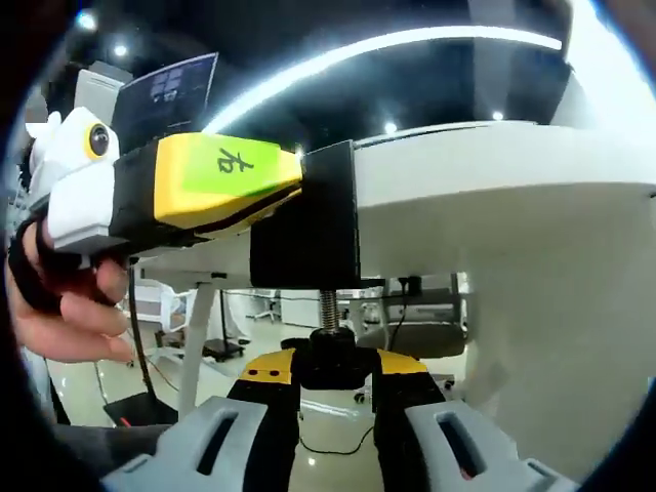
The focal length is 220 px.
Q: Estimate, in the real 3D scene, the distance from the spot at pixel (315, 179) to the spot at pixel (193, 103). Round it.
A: About 36 inches.
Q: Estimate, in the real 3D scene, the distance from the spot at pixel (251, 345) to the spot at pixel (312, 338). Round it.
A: About 89 inches.
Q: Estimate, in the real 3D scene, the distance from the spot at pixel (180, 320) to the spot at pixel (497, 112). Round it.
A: About 169 inches.
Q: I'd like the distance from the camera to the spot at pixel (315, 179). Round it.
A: About 3 inches.
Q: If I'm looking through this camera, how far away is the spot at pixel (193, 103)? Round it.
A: About 22 inches.
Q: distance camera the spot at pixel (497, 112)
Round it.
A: About 82 inches.
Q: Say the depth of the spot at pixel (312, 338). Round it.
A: About 4 inches.
